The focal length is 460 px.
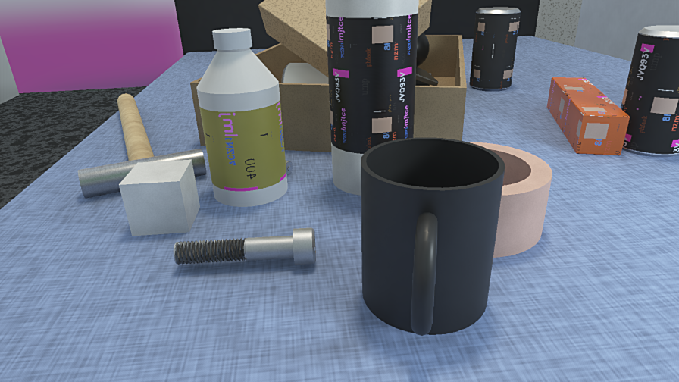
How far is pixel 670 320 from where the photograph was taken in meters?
0.260

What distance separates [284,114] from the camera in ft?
1.671

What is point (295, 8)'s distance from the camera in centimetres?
60.0

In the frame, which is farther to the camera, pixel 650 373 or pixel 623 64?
pixel 623 64

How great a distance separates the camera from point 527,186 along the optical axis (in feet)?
1.022

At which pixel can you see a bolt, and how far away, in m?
(250, 248), 0.310 m

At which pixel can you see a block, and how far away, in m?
[161,197], 0.351 m

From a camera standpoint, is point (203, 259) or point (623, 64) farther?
point (623, 64)

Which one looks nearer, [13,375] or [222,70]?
[13,375]

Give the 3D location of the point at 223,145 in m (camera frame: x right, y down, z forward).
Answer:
(-0.095, -0.038, 0.380)

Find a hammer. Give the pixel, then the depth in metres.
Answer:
(136,153), 0.460 metres

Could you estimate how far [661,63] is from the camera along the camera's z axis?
1.443ft

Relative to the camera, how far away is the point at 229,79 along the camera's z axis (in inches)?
14.28

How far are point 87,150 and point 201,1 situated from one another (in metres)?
0.766

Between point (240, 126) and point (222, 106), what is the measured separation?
21 mm

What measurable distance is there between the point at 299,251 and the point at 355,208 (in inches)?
3.87

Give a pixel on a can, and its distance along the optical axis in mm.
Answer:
[494,48], 713 mm

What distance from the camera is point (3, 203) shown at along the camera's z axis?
7.831 ft

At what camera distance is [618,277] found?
11.68 inches

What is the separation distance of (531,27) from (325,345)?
1.300 metres

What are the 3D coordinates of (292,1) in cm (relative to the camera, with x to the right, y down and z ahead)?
(-6.1, -24.8, 60.6)
